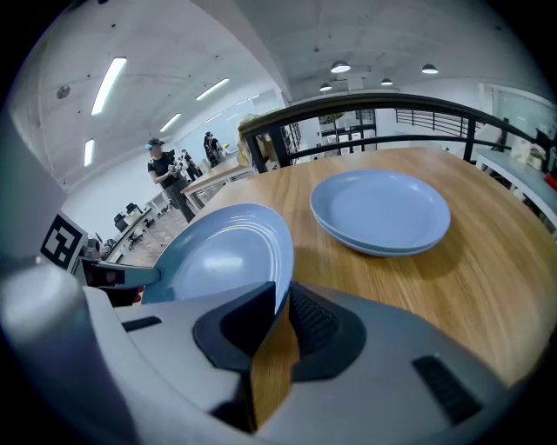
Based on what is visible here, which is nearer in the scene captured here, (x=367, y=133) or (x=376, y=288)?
(x=376, y=288)

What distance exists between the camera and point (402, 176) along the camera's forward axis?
226mm

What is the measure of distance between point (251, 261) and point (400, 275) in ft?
0.654

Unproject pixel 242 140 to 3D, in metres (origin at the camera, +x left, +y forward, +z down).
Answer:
(0.230, 0.650, -0.443)

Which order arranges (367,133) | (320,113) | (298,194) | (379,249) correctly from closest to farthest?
(379,249)
(298,194)
(320,113)
(367,133)

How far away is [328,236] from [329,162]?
0.386m

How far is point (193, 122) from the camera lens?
3.771 m

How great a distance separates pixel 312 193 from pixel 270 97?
527.2 cm

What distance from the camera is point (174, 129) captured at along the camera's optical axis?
377.5 centimetres

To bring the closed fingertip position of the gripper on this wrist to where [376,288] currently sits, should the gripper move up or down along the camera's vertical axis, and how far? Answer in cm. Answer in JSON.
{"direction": "down", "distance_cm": 3.3}

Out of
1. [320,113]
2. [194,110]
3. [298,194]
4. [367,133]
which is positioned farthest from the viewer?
[367,133]

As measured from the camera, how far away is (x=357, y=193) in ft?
0.895

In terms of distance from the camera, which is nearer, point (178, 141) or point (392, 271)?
point (392, 271)

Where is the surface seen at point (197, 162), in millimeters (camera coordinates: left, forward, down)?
(3601, 4687, -2416)

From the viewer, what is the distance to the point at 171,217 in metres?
3.258

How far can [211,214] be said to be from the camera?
221 mm

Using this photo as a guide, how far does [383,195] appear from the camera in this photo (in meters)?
0.241

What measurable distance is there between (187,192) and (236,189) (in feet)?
3.623

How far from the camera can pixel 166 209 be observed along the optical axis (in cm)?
383.2

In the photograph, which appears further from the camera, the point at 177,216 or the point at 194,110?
the point at 194,110

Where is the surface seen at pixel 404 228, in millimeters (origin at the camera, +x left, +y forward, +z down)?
(-200, 172, 15)

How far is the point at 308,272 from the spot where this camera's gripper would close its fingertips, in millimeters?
90

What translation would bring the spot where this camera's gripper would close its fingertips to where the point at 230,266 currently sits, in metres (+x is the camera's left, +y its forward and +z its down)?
(0.068, 0.064, 0.013)

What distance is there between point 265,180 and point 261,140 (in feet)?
1.227

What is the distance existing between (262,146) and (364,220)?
0.757 meters

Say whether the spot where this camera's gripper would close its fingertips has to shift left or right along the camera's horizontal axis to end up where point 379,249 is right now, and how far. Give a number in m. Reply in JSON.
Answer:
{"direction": "right", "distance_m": 0.119}

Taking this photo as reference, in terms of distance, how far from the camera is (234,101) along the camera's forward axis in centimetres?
347.0
